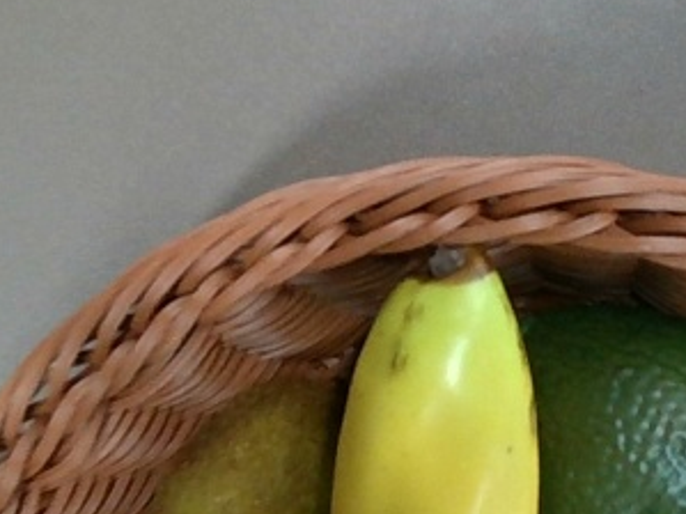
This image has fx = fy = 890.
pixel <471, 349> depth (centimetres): 14.4
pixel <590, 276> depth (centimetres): 17.3
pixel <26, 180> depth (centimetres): 23.2
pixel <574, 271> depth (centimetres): 17.2
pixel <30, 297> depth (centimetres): 23.8
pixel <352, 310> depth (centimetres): 18.6
